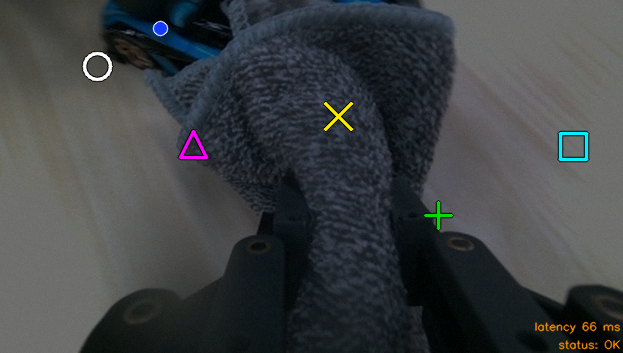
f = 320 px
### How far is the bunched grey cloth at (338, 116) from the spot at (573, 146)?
Around 5in.

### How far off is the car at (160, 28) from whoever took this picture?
Around 6in.

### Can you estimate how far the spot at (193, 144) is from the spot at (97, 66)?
Around 4in.

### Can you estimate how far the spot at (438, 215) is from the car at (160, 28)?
Around 6in.

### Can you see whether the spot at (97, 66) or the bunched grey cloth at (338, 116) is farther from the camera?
The spot at (97, 66).

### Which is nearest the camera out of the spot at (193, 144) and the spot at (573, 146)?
The spot at (193, 144).

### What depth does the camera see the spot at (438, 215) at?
Around 5in.

